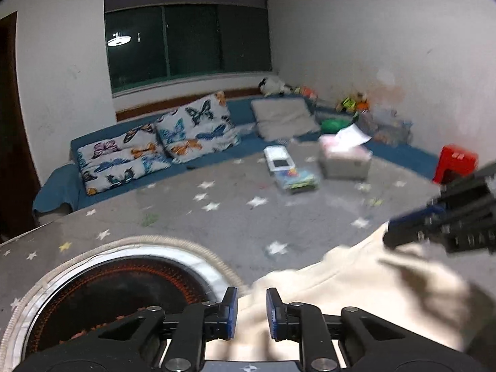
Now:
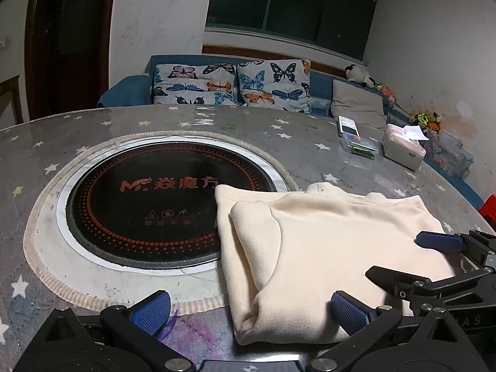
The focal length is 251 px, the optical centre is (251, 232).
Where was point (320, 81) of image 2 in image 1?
[239, 108]
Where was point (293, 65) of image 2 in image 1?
[208, 102]
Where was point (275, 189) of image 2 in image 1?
[215, 298]
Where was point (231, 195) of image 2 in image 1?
hidden
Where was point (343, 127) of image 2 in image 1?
[274, 162]
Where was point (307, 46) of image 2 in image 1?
[215, 77]
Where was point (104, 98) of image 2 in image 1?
[37, 201]
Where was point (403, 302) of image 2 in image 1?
out of view
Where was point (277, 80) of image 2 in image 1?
[197, 123]
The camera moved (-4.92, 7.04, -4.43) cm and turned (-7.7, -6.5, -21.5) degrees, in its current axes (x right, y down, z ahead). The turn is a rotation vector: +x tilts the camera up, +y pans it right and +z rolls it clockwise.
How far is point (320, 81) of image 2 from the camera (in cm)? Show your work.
Same point in image 1: (239, 108)
Lens distortion: too large to triangulate
Estimated depth ≈ 186.3 cm
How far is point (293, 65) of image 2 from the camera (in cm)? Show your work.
Same point in image 1: (208, 102)
Lens distortion: too large to triangulate
Estimated depth ≈ 167.6 cm
